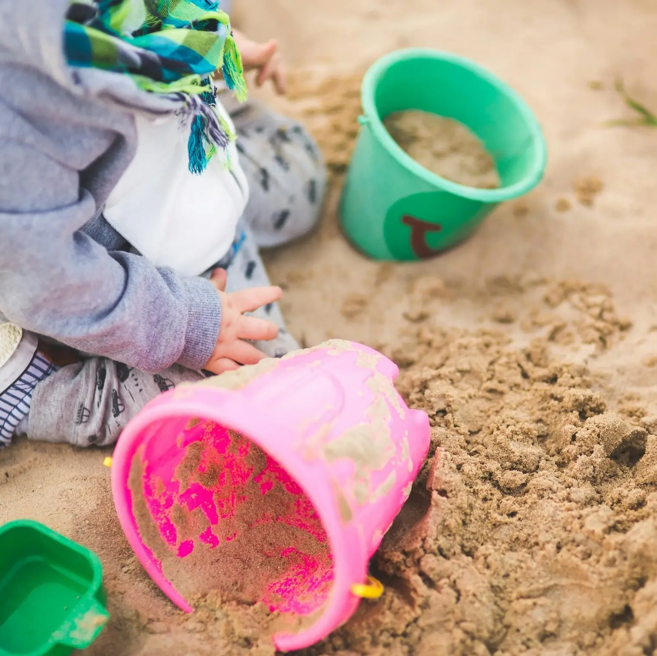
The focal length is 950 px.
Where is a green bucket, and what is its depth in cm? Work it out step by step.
Location: (413, 190)
Edge pixels: (366, 253), (488, 72)
Apparent span = √((488 - 366)² + (253 - 72)²) = 218 px
Real span ≈ 18.1 cm
Depth = focal length · real span / apparent span = 950 · 18.1 / 218 = 78.9 cm
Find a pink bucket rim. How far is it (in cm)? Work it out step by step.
Location: (302, 477)
Edge pixels: (142, 410), (355, 605)
Apparent span = √((355 - 142)² + (605 - 410)²) = 289 px
Real span ≈ 16.3 cm
Depth = focal length · real span / apparent span = 950 · 16.3 / 289 = 53.6 cm
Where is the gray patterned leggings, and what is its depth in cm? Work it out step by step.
Location: (263, 225)
Edge pixels: (69, 440), (313, 143)
Apparent span = √((313 - 69)² + (440 - 143)²) = 384 px
Real span ≈ 30.1 cm
Depth = focal length · real span / apparent span = 950 · 30.1 / 384 = 74.5 cm
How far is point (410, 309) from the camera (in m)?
0.80
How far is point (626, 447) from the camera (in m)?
0.62
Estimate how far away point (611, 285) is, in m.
0.79
